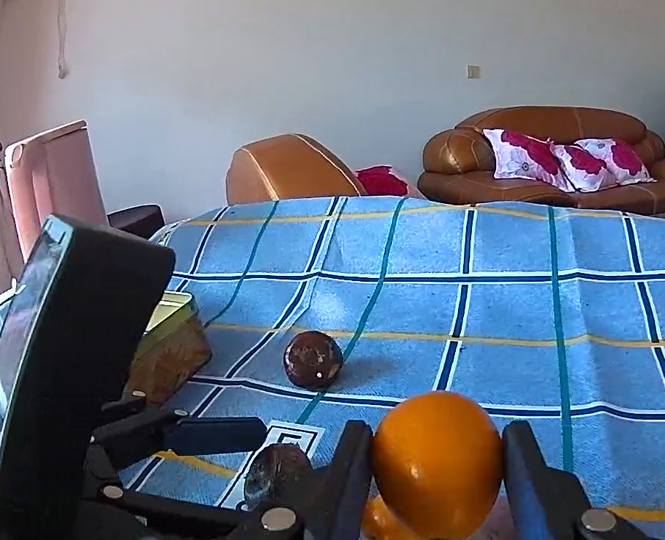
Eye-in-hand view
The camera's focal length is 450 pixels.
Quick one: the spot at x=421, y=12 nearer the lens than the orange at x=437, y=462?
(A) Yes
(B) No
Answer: B
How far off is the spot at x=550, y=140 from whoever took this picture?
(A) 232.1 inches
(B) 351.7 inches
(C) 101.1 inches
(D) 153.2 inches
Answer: C
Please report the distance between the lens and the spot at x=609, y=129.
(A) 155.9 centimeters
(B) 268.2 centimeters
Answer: B
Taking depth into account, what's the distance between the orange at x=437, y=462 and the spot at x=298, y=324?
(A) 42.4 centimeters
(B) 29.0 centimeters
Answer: B
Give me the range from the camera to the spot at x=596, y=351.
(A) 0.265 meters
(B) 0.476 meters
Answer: A
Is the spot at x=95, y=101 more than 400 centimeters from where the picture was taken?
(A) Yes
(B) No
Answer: B
